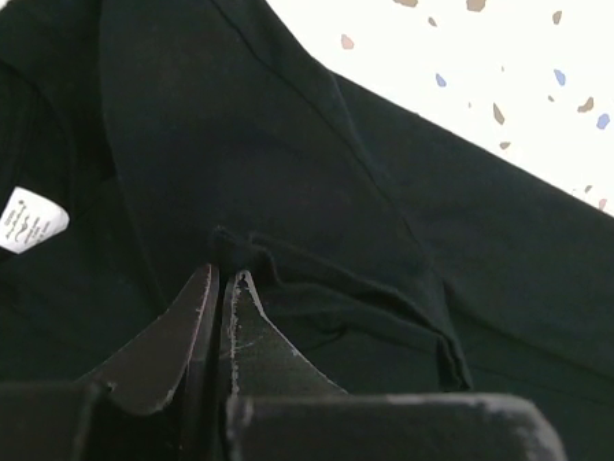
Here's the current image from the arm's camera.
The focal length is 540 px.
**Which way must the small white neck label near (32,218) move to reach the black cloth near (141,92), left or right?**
right

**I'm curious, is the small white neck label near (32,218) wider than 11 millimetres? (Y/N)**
Y

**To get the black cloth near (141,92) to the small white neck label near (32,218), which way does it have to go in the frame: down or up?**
down

